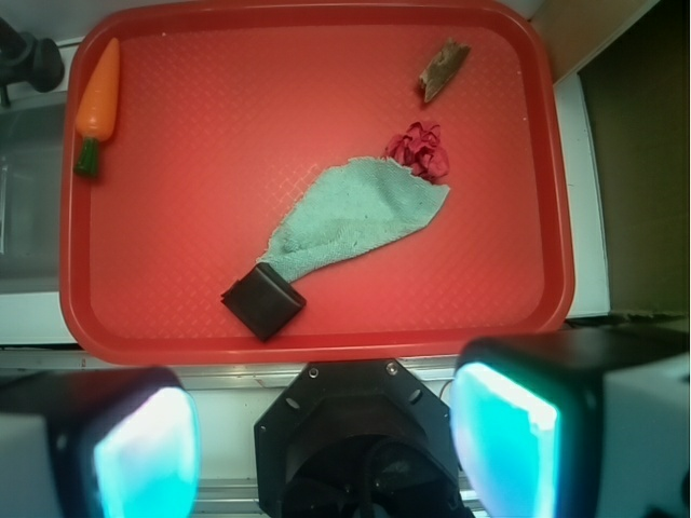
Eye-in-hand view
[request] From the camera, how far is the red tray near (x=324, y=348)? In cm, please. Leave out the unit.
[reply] 27.8
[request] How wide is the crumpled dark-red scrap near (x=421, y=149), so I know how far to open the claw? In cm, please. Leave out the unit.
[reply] 4.5
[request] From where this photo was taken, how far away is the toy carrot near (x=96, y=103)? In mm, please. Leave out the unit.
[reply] 282
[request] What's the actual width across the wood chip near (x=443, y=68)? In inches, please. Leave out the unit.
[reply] 0.9
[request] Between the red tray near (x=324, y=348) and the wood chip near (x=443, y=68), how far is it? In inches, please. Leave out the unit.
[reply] 9.8
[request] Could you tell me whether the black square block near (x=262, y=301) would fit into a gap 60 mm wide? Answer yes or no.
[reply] Yes.
